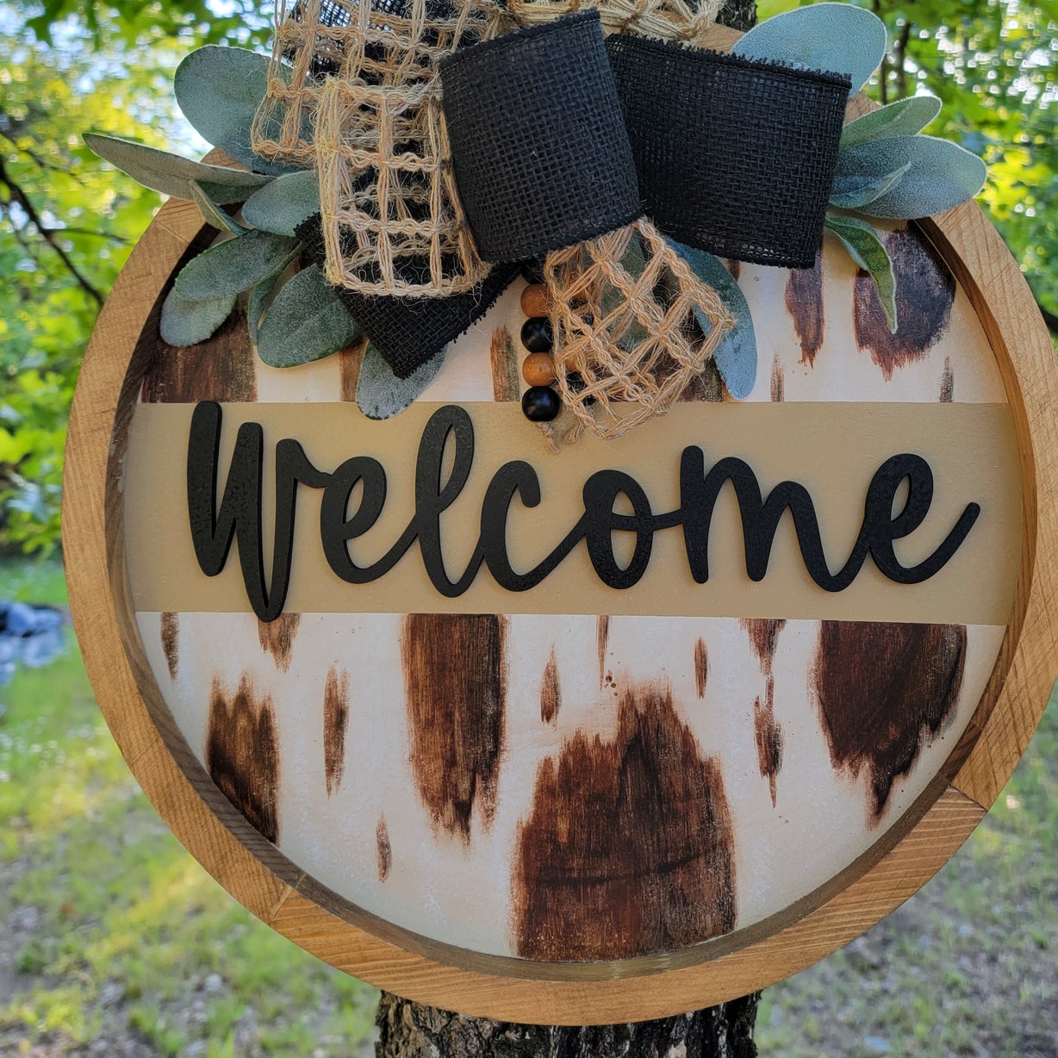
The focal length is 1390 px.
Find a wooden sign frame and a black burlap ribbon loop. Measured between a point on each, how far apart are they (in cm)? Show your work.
Wooden sign frame: at (646, 976), depth ≈ 49.0 cm
Black burlap ribbon loop: at (540, 138), depth ≈ 41.7 cm
Gap across the image ≈ 28.2 cm
Depth gap = 49.0 - 41.7 = 7.3 cm
Straight-line distance = √(gap across the image² + depth gap²) = √(28.2² + 7.3²) = 29.1 cm
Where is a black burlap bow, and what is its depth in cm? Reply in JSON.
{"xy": [558, 153], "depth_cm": 41.6}
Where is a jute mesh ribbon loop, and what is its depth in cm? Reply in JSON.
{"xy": [358, 41], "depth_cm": 44.5}
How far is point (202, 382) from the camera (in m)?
0.521
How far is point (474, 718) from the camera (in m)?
0.510
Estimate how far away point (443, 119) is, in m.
0.434
